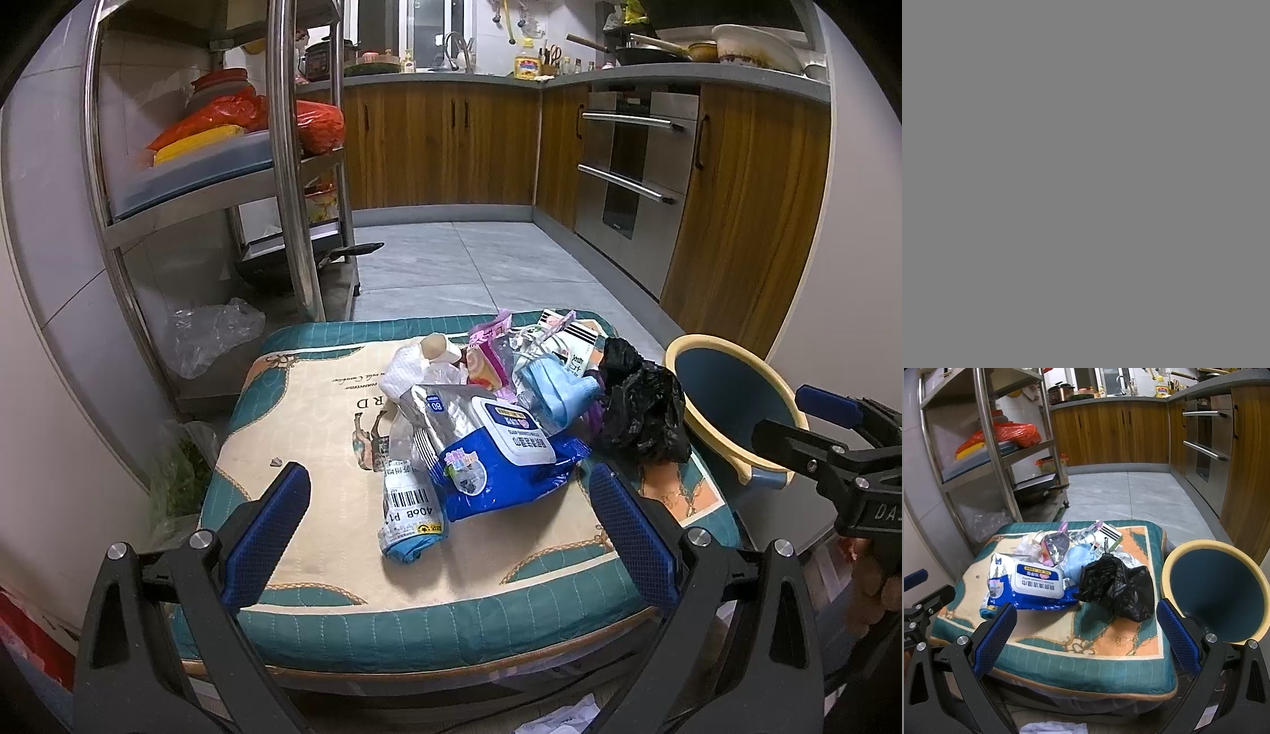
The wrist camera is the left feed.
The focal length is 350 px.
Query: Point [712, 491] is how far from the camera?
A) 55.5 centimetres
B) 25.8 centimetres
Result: B) 25.8 centimetres
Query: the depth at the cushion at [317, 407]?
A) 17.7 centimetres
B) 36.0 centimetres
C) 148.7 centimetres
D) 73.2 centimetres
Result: B) 36.0 centimetres
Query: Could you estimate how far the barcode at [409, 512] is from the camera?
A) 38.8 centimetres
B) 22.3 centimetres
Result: B) 22.3 centimetres
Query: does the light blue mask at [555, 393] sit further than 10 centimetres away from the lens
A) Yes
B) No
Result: A) Yes
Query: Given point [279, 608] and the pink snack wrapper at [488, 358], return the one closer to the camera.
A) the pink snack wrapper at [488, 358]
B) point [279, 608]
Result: B) point [279, 608]
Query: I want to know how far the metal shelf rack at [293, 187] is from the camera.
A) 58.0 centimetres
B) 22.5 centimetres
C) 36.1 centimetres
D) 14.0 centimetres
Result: C) 36.1 centimetres
